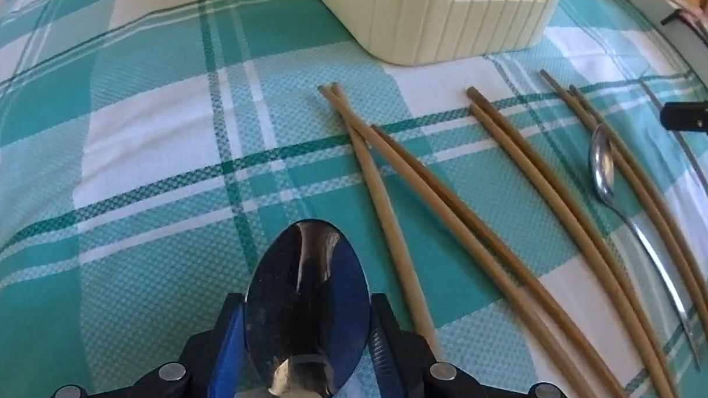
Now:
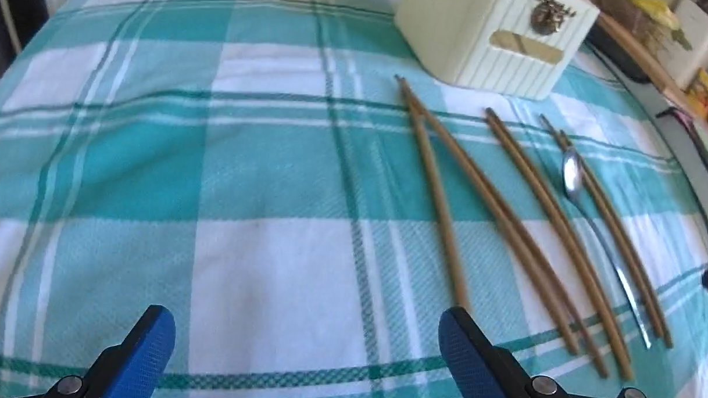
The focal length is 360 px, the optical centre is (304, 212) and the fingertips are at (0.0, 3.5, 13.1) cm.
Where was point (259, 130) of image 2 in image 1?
[138, 258]
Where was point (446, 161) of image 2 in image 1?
[415, 216]
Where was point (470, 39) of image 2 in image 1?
out of view
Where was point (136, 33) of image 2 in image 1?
out of view
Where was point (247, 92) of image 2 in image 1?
[115, 195]
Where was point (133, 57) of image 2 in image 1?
out of view
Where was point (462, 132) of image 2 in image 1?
[439, 148]
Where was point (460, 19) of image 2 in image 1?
out of view
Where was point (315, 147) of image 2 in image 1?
[214, 265]
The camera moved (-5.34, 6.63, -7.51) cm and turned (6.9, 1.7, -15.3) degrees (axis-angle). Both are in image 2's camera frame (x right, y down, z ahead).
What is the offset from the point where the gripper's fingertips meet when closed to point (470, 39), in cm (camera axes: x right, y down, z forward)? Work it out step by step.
In image 1: out of view, so can't triangulate
Depth by eye ≈ 23.8 cm
Right of the camera ≈ 13.1 cm
Down from the camera ≈ -13.7 cm
Offset = (right, down, depth) - fingertips = (13.1, -13.7, 23.8) - (0.0, 3.5, 13.1) = (13.1, -17.2, 10.7) cm
Between the fingers? no
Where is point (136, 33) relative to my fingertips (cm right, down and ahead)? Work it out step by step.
In image 1: out of view, so can't triangulate
Depth by eye ≈ 25.7 cm
Right of the camera ≈ -14.4 cm
Down from the camera ≈ -15.4 cm
Offset = (right, down, depth) - fingertips = (-14.4, -15.4, 25.7) - (0.0, 3.5, 13.1) = (-14.4, -18.9, 12.6) cm
Between the fingers? no
